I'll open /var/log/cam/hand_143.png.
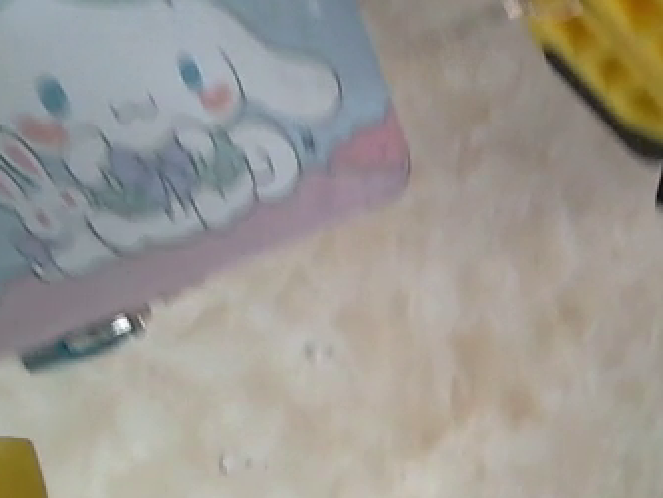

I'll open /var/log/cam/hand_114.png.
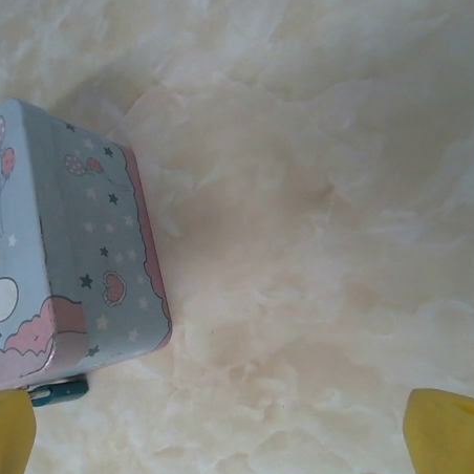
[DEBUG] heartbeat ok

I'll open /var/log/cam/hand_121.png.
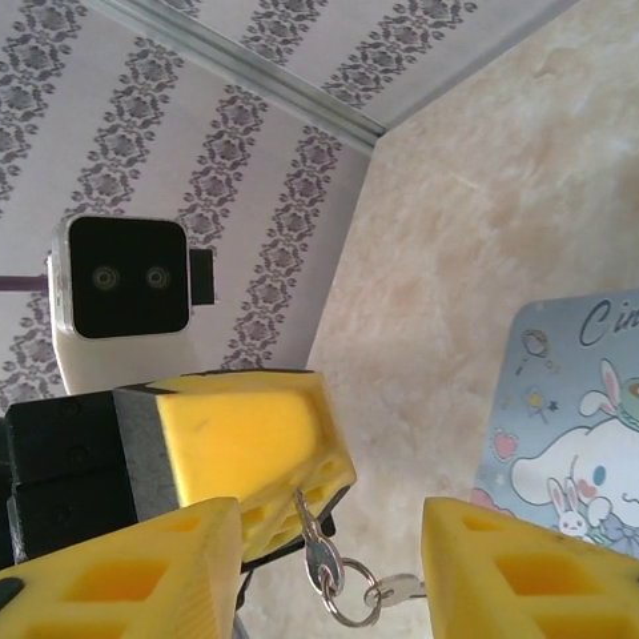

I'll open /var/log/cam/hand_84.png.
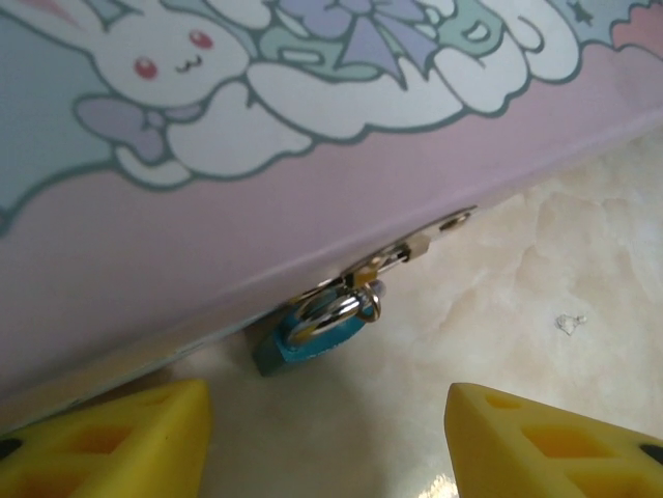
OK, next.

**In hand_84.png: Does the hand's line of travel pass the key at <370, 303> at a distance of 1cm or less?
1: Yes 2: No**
2

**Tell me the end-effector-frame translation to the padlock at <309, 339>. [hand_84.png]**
0.4cm to the left, 1.6cm up, 0.2cm forward

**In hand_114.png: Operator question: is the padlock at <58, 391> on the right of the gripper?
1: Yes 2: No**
2

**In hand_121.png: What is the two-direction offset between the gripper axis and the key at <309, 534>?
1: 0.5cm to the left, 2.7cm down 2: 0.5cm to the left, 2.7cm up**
1

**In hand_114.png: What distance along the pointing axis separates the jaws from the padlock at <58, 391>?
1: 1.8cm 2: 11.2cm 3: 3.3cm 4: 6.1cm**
2

